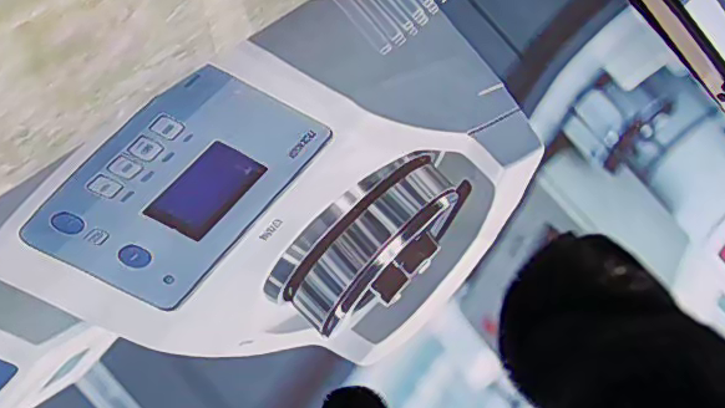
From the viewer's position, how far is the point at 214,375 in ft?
2.012

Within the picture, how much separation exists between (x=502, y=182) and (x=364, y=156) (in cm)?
22.4

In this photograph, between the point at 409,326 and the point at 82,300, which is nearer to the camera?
the point at 82,300

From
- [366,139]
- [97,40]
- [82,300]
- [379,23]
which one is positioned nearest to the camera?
[97,40]

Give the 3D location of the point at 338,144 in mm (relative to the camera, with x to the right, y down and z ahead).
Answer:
(-33, -69, 837)

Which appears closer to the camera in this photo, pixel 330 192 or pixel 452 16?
pixel 330 192

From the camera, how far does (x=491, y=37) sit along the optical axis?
1117mm

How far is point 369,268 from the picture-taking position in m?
0.779

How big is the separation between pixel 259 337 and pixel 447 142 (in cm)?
41.5

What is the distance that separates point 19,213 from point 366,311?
375 millimetres

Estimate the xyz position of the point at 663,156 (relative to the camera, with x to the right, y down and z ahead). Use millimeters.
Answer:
(446, -66, 1205)

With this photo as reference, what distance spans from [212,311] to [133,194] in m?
0.140

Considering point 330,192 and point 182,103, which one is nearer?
point 182,103

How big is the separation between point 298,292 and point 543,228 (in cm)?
41.9

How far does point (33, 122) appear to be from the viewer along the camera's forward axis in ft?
1.422

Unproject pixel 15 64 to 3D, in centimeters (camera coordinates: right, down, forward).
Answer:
(-18.0, -7.6, 33.6)

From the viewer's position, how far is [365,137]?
0.871 m

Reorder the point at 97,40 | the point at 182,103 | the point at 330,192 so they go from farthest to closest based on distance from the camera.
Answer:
the point at 330,192
the point at 182,103
the point at 97,40

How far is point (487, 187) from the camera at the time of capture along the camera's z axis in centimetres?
96.2

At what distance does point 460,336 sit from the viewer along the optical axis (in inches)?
31.98

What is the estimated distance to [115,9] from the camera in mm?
384

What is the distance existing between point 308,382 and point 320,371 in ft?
0.065

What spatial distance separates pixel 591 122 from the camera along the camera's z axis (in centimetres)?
116.4
